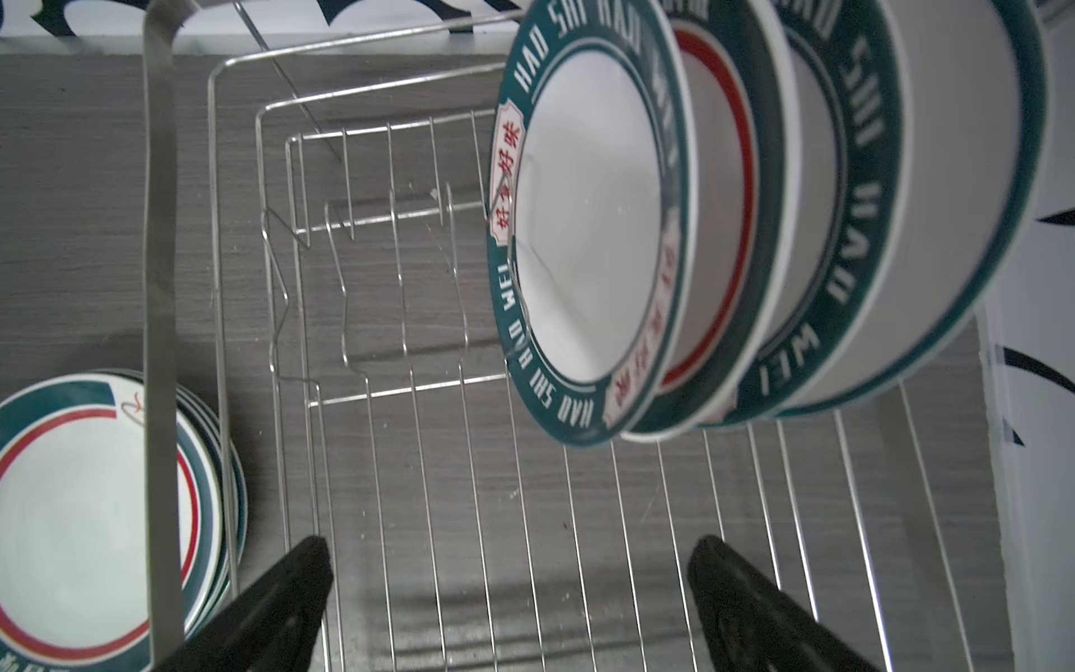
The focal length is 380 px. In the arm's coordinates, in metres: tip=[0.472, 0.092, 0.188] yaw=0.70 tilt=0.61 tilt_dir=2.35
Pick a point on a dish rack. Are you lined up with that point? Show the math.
Dish rack: at (509, 547)
Going straight down, the gripper lands at: (523, 455)
Error right in the image ≈ -0.010 m
Error up in the image ≈ -0.057 m
Image right, in the arm's axes = (cos(yaw), sin(yaw)) = (cos(0.70), sin(0.70)) = (0.765, 0.644)
Image up, in the arm's axes = (-sin(yaw), cos(yaw)) = (-0.644, 0.765)
Move = error right · image right + error up · image up = -0.010 · (0.765, 0.644) + (-0.057) · (-0.644, 0.765) = (0.029, -0.050) m
New position = tip + move = (0.472, 0.092) + (0.029, -0.050) = (0.501, 0.042) m
Length of the move = √(0.029² + (-0.050)²) = 0.058 m
Lined up (within 0.02 m)? 0.058 ≥ 0.02, so no
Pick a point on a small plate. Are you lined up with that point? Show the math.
Small plate: at (602, 59)
Going straight down, the gripper lands at: (523, 455)
Error right in the image ≈ 0.032 m
Error up in the image ≈ 0.148 m
Image right, in the arm's axes = (cos(yaw), sin(yaw)) = (cos(0.70), sin(0.70)) = (0.765, 0.644)
Image up, in the arm's axes = (-sin(yaw), cos(yaw)) = (-0.644, 0.765)
Move = error right · image right + error up · image up = 0.032 · (0.765, 0.644) + 0.148 · (-0.644, 0.765) = (-0.071, 0.134) m
New position = tip + move = (0.472, 0.092) + (-0.071, 0.134) = (0.401, 0.226) m
Length of the move = √((-0.071)² + 0.134²) = 0.152 m
Lined up (within 0.02 m)? 0.152 ≥ 0.02, so no
